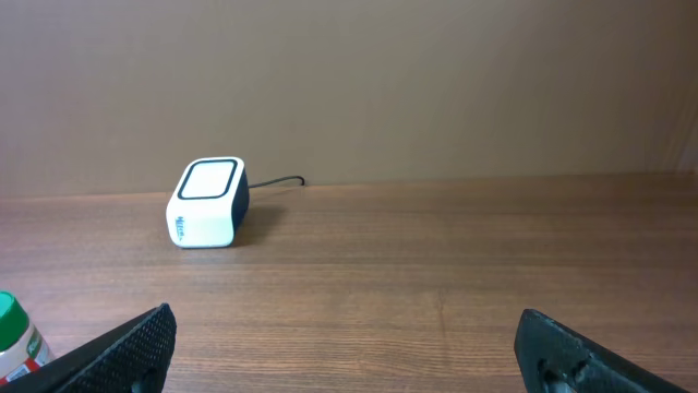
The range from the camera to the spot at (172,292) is 399 millimeters.
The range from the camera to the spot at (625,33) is 501 millimeters.
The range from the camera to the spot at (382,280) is 393 millimeters.
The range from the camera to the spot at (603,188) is 550 millimeters.
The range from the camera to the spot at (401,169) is 615 millimeters.
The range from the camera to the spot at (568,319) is 325 millimeters.
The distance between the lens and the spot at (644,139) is 566 millimeters.
